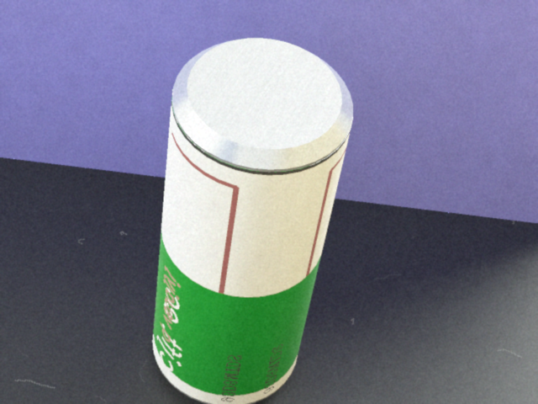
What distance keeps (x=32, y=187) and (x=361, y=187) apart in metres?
0.132

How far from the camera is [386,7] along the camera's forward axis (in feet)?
1.473

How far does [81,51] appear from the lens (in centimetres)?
47.4

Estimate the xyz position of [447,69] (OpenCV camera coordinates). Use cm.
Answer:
(6.5, -4.8, 46.9)

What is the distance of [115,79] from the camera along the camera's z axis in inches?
19.04

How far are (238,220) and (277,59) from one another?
49mm

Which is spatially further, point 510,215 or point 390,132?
point 510,215

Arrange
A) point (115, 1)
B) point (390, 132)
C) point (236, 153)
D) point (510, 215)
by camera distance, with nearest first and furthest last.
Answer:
point (236, 153), point (115, 1), point (390, 132), point (510, 215)

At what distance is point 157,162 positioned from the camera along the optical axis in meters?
0.517

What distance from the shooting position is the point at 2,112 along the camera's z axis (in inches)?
19.73

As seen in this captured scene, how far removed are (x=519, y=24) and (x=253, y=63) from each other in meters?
0.119

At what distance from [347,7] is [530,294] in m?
0.140

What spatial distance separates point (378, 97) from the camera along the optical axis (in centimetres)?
48.2

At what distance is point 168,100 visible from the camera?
49.0 cm

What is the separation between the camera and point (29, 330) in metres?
0.469

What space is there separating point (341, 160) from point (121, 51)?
12.7 centimetres

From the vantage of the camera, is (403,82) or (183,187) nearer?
(183,187)

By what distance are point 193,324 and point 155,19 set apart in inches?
4.45

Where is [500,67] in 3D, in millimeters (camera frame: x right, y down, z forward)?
(84, -49, 467)

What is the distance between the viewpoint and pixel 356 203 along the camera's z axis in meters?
0.527

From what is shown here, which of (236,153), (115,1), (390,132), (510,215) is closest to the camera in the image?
(236,153)

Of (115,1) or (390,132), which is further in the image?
(390,132)

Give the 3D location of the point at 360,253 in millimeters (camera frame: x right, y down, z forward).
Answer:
(36, 20, 510)
